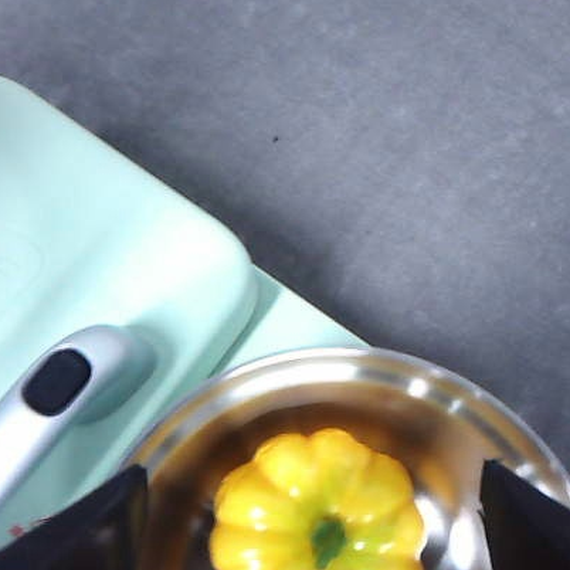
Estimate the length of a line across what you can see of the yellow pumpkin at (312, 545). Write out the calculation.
Physical size: about 7.4 cm
Endpoints: (212, 557), (423, 533)
Apparent size = sqrt((423 - 212)^2 + (557 - 533)^2) = 212 px
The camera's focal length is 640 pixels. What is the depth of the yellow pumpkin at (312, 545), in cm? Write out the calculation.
Depth = focal length * physical size / apparent size = 640 * 7.4 / 212 = 22.3 cm
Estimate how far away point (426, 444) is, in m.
0.23
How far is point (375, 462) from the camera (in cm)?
23.1
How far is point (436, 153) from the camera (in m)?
0.38
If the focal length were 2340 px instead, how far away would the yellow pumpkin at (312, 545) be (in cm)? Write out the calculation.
Depth = focal length * physical size / apparent size = 2340 * 7.4 / 212 = 81.7 cm
